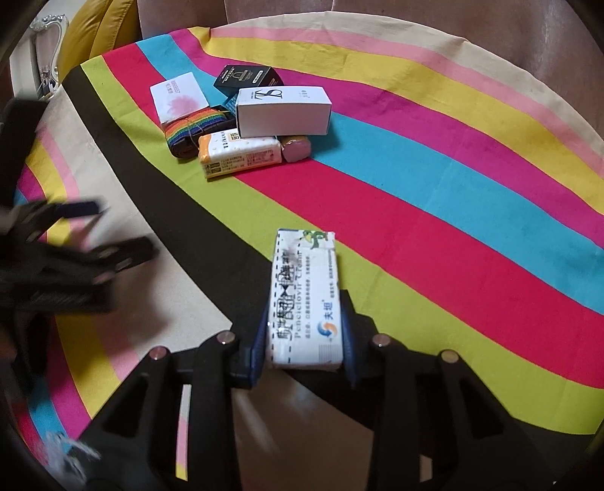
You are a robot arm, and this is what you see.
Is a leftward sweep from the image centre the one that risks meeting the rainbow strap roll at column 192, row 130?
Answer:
yes
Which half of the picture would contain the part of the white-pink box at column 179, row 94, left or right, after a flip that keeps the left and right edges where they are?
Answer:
left
